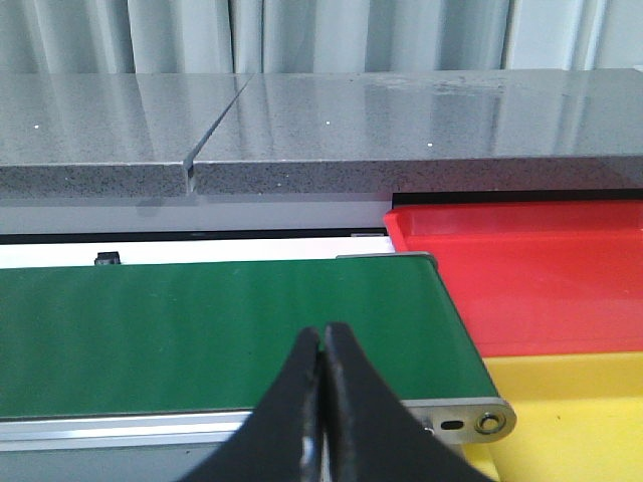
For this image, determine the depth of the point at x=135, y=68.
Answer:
1102 millimeters
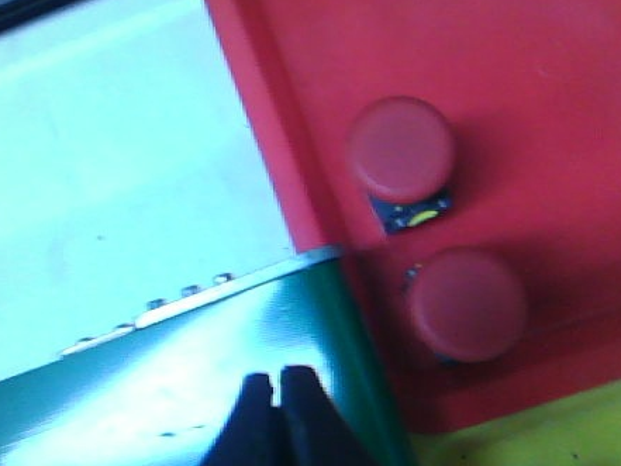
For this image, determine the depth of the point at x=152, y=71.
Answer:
341 millimeters
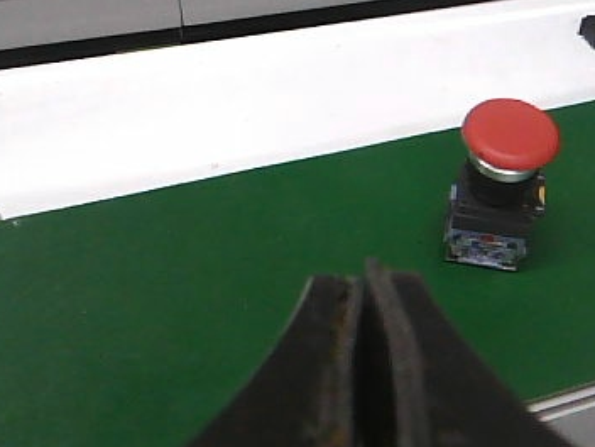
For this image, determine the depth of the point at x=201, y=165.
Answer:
498 millimeters
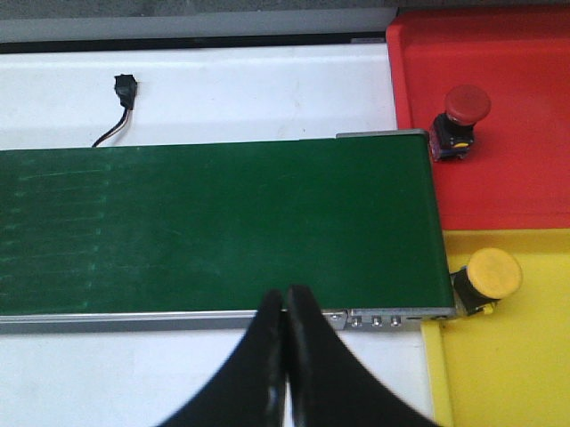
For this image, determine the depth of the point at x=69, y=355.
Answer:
382 millimeters
